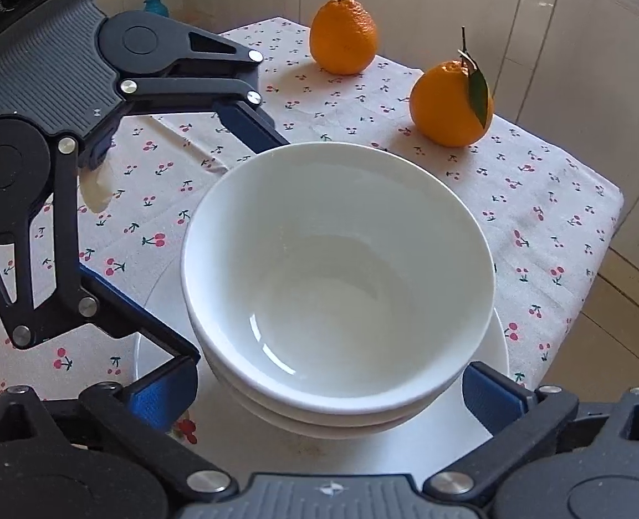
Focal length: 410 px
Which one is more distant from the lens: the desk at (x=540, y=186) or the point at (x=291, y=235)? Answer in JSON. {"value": "desk at (x=540, y=186)"}
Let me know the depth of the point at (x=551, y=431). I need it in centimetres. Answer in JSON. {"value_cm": 7.1}
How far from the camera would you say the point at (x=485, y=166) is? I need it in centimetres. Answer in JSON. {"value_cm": 36.4}
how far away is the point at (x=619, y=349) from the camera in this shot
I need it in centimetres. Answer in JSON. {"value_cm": 84.0}
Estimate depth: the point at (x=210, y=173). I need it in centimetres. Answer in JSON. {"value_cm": 33.4}
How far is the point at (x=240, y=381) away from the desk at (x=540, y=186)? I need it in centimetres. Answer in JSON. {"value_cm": 34.9}
